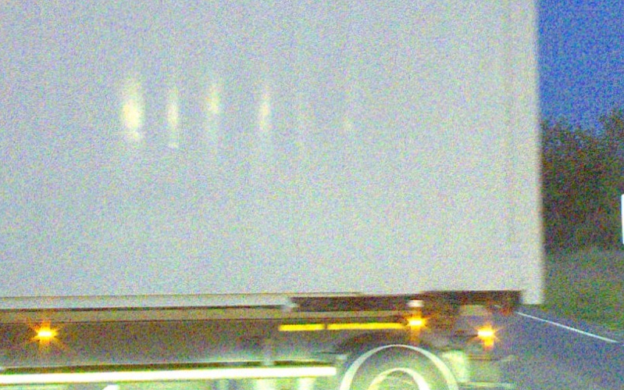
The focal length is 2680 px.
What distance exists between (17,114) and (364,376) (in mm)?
3302

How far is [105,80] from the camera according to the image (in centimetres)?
1961

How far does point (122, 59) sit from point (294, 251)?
6.33 feet

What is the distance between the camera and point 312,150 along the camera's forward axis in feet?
66.0

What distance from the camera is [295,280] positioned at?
20.0 metres

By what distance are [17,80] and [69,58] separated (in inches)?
16.3

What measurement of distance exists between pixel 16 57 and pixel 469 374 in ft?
14.1

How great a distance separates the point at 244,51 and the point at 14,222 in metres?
2.16

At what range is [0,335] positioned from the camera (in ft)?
65.6

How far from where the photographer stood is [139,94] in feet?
64.6

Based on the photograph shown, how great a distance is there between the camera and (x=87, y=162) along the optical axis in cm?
1953

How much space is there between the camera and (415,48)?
20431 millimetres

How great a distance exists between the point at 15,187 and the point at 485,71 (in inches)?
151

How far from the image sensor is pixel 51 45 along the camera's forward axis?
1948 centimetres

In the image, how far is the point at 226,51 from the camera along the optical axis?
65.3 feet

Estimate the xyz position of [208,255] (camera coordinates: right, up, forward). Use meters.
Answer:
(-0.76, -0.44, 19.80)

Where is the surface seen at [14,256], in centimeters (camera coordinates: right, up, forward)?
(-215, -44, 1933)

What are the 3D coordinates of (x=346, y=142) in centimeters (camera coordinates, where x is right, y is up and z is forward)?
(26, 39, 2022)
